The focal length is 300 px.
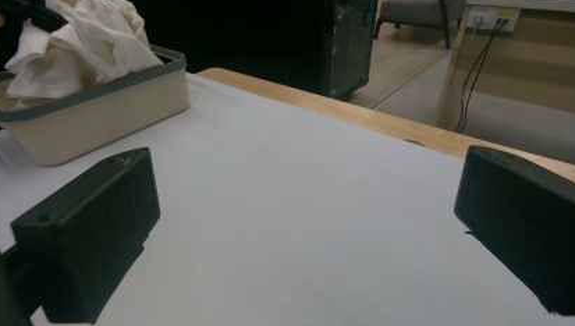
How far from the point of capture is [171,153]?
1.424 ft

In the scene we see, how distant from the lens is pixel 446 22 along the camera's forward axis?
2.916m

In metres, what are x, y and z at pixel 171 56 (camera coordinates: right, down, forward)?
(-0.206, -0.190, 0.534)

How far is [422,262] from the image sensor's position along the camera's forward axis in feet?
0.893

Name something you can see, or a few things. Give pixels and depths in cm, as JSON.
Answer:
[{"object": "cloth", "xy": [81, 45], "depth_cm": 35.6}, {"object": "bin", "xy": [95, 114], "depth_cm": 41.3}]

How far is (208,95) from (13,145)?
0.321 metres

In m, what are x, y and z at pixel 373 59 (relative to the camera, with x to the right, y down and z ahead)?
(0.827, -0.995, 2.901)

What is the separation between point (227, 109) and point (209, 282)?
352 millimetres

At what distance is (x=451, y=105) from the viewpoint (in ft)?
4.984

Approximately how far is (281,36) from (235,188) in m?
1.390

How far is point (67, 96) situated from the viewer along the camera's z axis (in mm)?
381

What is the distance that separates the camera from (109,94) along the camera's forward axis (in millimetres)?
418

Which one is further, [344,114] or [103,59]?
[344,114]

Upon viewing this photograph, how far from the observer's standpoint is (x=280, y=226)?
0.314m

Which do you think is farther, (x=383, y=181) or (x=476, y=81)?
(x=476, y=81)

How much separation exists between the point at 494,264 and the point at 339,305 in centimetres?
14.6

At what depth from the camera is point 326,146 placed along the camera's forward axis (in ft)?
1.421

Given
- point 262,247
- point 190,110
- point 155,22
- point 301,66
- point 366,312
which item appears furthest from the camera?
point 301,66
